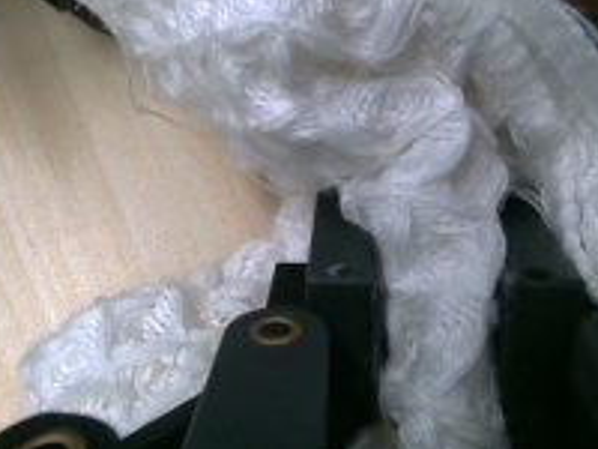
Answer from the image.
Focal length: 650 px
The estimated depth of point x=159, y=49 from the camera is 8.6 cm.
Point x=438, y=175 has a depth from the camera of 8.2 cm.
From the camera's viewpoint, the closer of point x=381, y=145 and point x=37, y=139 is point x=381, y=145.
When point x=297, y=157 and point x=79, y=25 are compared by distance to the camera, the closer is point x=297, y=157.
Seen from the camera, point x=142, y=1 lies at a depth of 8.5 cm.
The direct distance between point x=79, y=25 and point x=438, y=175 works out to 11.6 cm.
